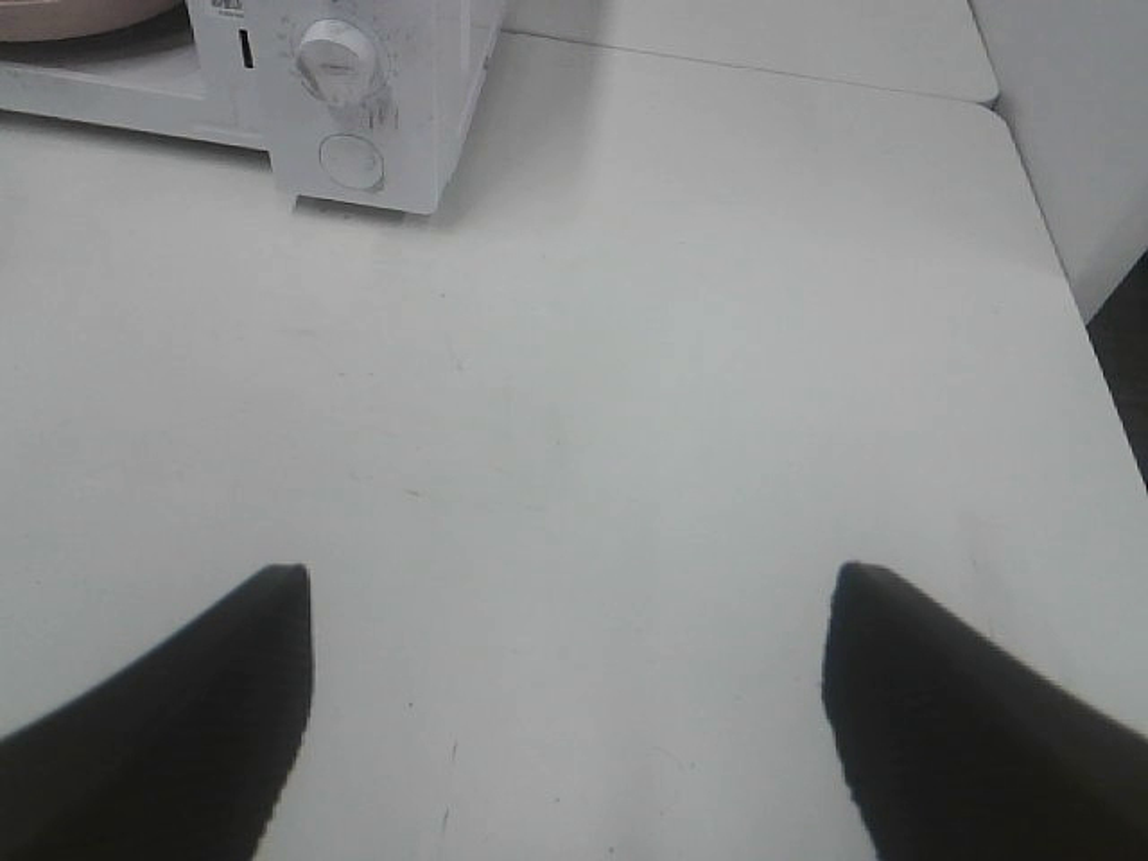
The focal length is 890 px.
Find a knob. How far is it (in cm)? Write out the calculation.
Location: (338, 54)
Edge pixels: (298, 63), (377, 63)
Size in pixels = 377 - 298 = 79 px
Actual size: about 3.7 cm
Distance = focal length * actual size / size in pixels = 890 * 3.7 / 79 = 41.7 cm
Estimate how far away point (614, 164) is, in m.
0.594
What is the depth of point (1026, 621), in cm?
40.9
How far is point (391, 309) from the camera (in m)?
0.490
